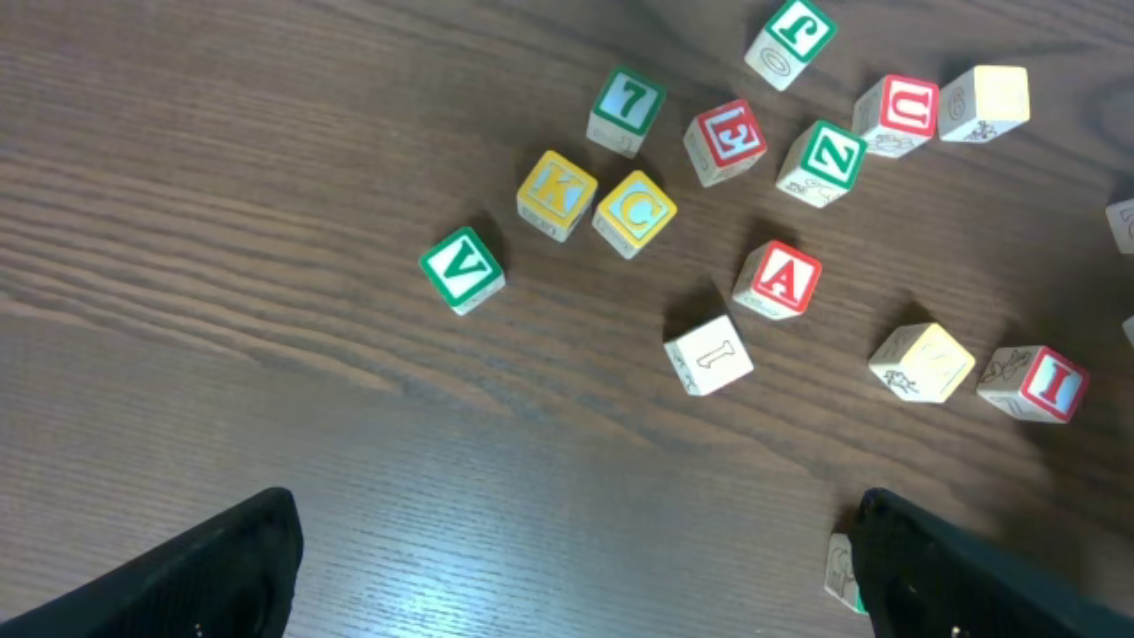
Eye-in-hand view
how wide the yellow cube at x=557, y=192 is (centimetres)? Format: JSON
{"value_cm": 3.3}
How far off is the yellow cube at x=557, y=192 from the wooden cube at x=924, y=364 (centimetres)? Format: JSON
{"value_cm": 20.1}
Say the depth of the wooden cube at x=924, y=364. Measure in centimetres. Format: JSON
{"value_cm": 28.5}
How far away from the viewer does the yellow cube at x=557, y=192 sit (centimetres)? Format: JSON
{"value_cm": 28.1}
